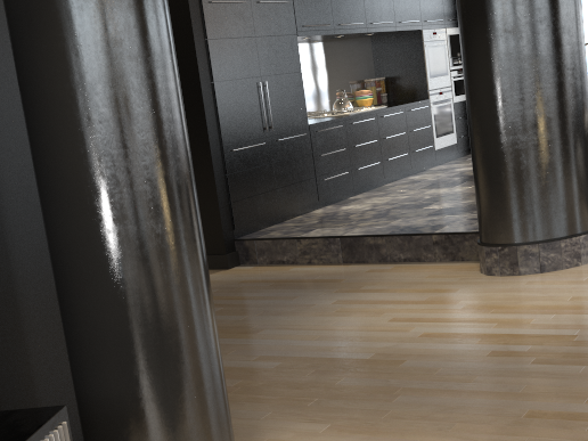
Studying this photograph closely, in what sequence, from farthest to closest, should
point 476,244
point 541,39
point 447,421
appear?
point 476,244
point 541,39
point 447,421

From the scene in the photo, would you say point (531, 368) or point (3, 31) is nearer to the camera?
point (3, 31)

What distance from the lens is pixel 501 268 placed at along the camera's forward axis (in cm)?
678

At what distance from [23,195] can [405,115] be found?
7854 millimetres

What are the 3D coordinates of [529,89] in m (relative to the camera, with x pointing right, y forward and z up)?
(1.55, 6.56, 0.86)

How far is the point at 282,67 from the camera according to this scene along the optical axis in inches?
363

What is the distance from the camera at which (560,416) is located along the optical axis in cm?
409

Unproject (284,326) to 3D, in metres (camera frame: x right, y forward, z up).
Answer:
(-0.06, 6.25, -0.66)

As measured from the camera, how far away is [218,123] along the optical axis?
8378 millimetres

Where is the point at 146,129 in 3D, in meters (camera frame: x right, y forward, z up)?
(-0.50, 3.50, 0.31)

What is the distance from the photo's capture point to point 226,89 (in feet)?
27.8

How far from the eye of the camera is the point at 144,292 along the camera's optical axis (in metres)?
3.54

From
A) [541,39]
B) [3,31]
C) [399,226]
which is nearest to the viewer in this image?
[3,31]

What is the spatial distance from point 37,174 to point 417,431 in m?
1.84

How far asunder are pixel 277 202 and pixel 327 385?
4235mm

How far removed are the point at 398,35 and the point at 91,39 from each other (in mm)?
8981

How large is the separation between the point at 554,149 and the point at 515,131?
30 cm

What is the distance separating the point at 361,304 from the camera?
21.4 feet

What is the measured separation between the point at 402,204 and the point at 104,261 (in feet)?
19.7

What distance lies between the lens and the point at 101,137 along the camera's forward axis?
11.3ft

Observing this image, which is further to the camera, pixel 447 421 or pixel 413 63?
pixel 413 63

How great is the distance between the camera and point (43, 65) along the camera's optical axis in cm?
345

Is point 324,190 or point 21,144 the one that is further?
point 324,190
